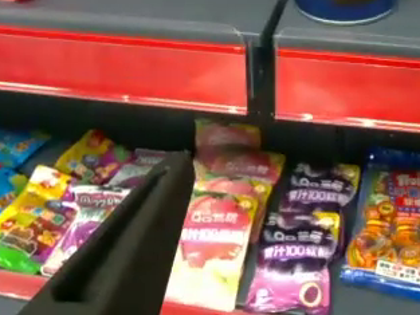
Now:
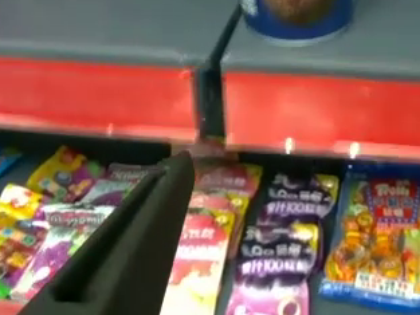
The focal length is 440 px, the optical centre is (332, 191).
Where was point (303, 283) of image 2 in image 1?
[324, 269]
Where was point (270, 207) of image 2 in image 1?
[292, 194]
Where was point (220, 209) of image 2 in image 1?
[244, 195]
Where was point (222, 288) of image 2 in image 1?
[244, 271]
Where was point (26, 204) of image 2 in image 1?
[55, 185]
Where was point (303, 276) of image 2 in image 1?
[325, 262]
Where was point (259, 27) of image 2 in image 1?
[308, 7]
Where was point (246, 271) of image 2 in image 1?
[268, 255]
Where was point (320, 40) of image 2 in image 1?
[366, 22]
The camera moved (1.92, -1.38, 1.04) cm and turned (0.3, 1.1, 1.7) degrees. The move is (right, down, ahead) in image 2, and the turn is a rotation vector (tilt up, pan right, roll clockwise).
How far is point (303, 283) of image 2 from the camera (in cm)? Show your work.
In image 1: (324, 269)
Lens distortion: small
Corrected for the turn = (324, 269) rotated by (-0.3, -1.1, -1.7) degrees = (318, 272)
Shift in x = 318 - 303 = 15 px
Pixels from centre = 318 - 332 = -14 px
Depth = (focal length * move right - pixels from centre * move ahead) / shift = (440 * 1.92 - (-14) * 1.04) / 15 = (844.8 - (-14.56)) / 15 = 859.36 / 15 = 57.3 cm
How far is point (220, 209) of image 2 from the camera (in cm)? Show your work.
In image 1: (244, 195)
Lens distortion: small
Corrected for the turn = (244, 195) rotated by (-0.3, -1.1, -1.7) degrees = (235, 200)
Shift in x = 235 - 220 = 15 px
Pixels from centre = 235 - 332 = -97 px
Depth = (focal length * move right - pixels from centre * move ahead) / shift = (440 * 1.92 - (-97) * 1.04) / 15 = (844.8 - (-100.88)) / 15 = 945.68 / 15 = 63.0 cm
